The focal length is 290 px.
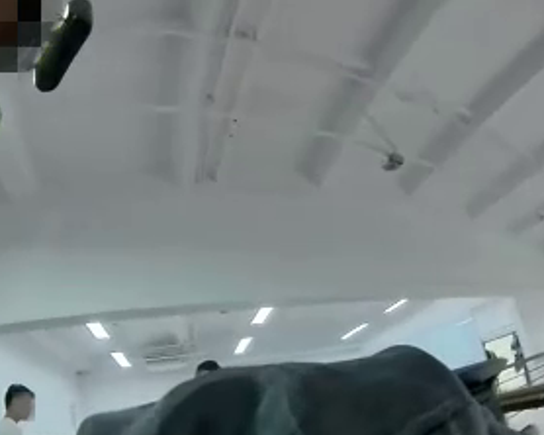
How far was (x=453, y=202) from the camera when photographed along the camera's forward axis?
4.154m

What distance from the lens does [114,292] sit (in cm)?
220.0

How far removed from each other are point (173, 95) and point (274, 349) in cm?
535.2

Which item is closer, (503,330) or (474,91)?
(474,91)

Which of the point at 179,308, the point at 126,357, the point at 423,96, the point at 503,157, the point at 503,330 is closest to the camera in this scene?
the point at 179,308

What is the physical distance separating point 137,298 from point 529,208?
222.17 inches

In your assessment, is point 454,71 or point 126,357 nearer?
point 454,71

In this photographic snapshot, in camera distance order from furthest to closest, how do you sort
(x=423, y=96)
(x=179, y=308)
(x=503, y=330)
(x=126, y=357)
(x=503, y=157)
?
(x=126, y=357) > (x=503, y=330) > (x=503, y=157) > (x=423, y=96) > (x=179, y=308)

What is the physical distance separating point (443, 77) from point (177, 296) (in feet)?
10.024

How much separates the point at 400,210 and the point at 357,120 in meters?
1.636

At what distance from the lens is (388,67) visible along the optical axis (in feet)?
7.806

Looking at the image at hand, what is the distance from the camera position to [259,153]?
3.088 m

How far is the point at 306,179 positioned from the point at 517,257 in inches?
175.66

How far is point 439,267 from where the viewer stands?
3.551 meters

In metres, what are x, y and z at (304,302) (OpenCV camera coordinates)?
(0.288, 0.782, 2.705)

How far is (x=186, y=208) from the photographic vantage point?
2.807 m

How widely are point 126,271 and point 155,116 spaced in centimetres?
120.8

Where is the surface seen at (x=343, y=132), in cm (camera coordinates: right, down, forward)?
(65.0, -83.7, 292.7)

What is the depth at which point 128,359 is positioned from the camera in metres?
5.497

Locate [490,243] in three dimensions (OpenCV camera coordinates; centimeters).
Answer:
(369.2, 20.2, 432.1)

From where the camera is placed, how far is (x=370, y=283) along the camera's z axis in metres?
3.019

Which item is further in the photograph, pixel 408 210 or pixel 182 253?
pixel 408 210

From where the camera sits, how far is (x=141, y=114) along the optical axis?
7.982 ft
